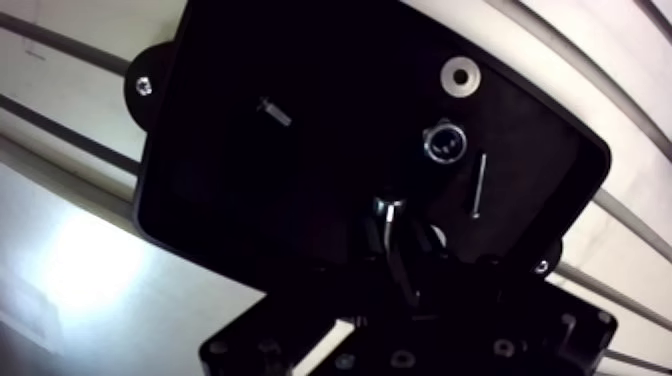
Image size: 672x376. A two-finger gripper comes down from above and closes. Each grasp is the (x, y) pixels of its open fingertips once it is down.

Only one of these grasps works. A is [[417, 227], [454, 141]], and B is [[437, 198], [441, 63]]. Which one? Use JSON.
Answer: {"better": "B", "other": "finger_hits_object"}

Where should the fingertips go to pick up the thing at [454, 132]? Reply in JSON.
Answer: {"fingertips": [[403, 163], [478, 107]]}

